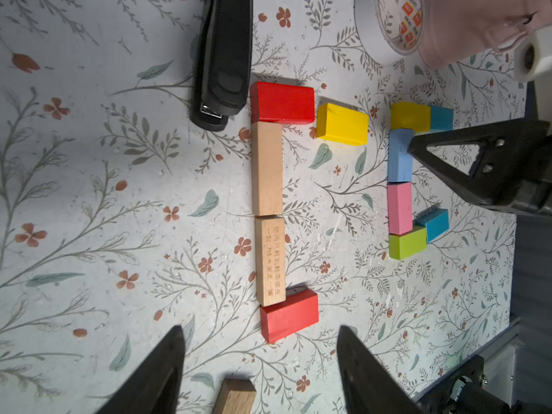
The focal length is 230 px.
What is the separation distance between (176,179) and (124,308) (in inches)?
3.78

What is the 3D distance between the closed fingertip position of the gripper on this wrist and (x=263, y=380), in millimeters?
175

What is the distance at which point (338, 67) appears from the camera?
251 mm

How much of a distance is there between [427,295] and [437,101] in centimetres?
27.4

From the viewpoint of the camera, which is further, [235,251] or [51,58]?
[235,251]

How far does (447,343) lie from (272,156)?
45.9cm

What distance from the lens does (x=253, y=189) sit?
8.09 inches

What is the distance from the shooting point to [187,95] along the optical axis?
0.17 meters

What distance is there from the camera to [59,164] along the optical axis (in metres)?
0.14

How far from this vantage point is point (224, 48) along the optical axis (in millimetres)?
144

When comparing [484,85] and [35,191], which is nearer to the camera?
[35,191]

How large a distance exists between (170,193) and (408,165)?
28.1cm

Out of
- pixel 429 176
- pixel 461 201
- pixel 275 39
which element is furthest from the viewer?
pixel 461 201

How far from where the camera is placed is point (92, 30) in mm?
141

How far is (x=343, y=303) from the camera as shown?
282 mm

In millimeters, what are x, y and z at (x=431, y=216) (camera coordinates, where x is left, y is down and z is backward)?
(-223, 13, -353)

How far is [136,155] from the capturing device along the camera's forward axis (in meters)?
0.16

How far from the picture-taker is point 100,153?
14.8 cm

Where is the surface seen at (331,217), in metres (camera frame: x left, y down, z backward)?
(-0.060, 0.011, -0.263)

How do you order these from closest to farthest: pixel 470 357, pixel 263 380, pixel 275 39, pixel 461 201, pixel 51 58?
pixel 51 58 < pixel 275 39 < pixel 263 380 < pixel 461 201 < pixel 470 357

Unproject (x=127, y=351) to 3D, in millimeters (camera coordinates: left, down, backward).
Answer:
(111, 101, -165)

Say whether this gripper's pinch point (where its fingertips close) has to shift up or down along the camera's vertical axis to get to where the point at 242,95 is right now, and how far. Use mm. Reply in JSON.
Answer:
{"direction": "up", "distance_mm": 119}

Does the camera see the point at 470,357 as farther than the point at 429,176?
Yes

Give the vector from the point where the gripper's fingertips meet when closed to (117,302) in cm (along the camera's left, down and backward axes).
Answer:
(10.8, 1.4, -6.4)

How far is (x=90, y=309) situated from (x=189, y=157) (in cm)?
12.2

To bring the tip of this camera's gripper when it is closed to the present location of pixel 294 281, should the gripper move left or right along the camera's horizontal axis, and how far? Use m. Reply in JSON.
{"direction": "right", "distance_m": 0.025}

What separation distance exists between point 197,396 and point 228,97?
22.8cm
